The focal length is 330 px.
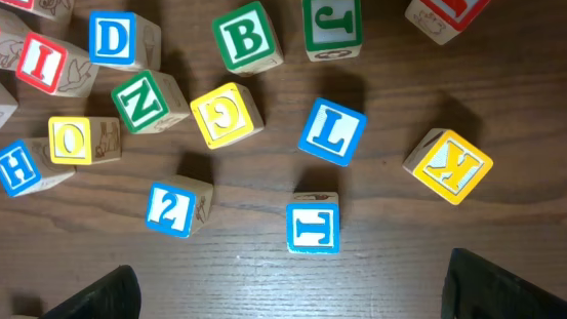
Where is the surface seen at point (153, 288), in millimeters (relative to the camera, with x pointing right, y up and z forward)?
(-97, -96, 244)

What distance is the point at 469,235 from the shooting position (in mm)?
206

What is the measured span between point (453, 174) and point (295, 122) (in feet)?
0.317

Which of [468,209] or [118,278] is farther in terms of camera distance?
[468,209]

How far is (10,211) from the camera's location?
256 mm

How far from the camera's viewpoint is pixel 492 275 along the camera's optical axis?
0.076 metres

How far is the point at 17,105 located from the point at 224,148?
0.527ft

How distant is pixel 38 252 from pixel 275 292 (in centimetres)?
18.9

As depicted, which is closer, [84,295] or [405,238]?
[84,295]

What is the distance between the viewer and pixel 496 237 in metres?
0.203

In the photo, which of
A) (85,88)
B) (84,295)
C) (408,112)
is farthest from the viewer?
(85,88)

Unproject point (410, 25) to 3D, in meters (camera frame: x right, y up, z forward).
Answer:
(0.076, 0.080, 0.199)

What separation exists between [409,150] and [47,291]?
29.2cm

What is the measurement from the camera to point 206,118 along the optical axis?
19.2cm

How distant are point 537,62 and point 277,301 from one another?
21.9 centimetres

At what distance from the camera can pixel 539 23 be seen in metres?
0.188

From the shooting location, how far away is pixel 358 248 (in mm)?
217

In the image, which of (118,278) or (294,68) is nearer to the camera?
(118,278)

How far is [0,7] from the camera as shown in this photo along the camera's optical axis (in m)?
0.239

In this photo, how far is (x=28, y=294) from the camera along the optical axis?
0.262 m

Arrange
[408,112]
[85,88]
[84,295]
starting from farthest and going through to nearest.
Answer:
[85,88] → [408,112] → [84,295]

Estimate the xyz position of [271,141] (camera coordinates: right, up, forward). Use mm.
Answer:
(-8, 12, 219)

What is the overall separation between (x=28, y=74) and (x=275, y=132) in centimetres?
15.9
